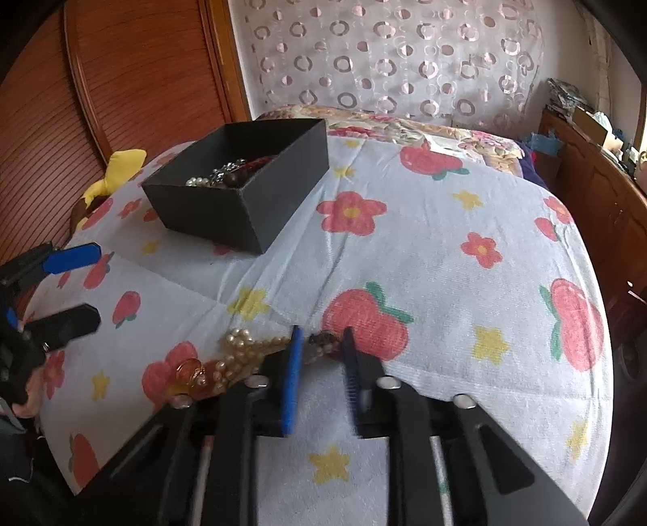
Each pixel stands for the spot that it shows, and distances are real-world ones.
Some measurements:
As the crow flies, the spot at pixel 316,230 to the spot at pixel 531,289 is 0.169m.
Comparing the spot at pixel 331,319 with the spot at pixel 523,210, the nearer to the camera is the spot at pixel 331,319.
A string stretched from the spot at pixel 448,364 to the spot at pixel 508,113 would measure 2.074m.
Comparing how far the spot at pixel 316,230 and the spot at pixel 448,364 are from the camera, the farther is the spot at pixel 316,230.
The camera depth at the spot at pixel 508,113 is 1.156m.
The distance from the camera to the spot at pixel 514,244 comes out to 0.158m.
From where the picture was taken, the spot at pixel 531,289 is about 0.132m away.
